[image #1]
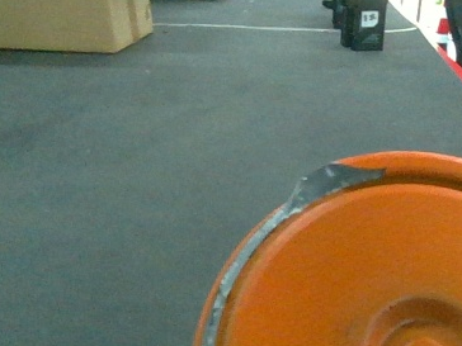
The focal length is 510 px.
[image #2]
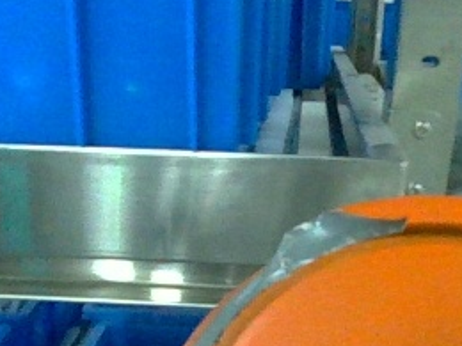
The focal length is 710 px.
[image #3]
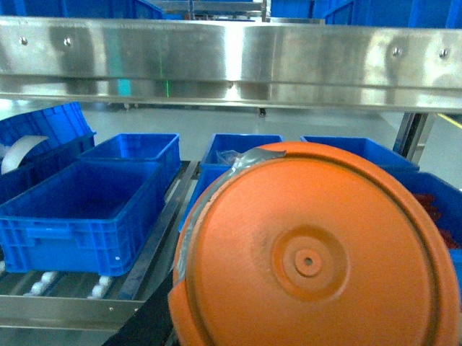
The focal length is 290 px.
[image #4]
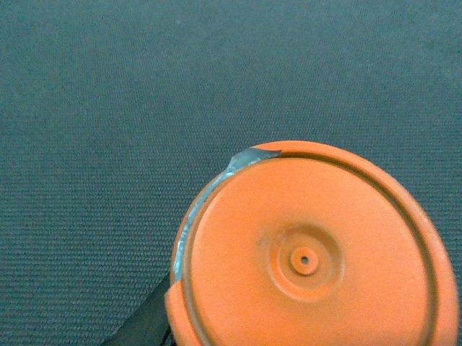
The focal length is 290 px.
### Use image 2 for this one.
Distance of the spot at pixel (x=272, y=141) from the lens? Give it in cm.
Around 50.3 cm

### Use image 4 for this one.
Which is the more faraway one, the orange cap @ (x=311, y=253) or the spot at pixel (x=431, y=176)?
The spot at pixel (x=431, y=176)

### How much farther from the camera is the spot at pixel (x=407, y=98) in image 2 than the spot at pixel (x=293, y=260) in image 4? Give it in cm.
46.7 cm

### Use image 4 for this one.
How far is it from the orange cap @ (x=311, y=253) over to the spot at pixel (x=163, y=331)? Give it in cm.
Around 3.5 cm

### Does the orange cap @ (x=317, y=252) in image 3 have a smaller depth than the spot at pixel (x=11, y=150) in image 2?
Yes

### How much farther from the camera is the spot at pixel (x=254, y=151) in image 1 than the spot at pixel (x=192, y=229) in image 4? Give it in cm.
66.3 cm

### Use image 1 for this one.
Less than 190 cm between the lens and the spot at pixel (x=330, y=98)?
Yes

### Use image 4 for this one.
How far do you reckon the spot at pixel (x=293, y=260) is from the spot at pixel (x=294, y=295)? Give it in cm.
Around 0.7 cm

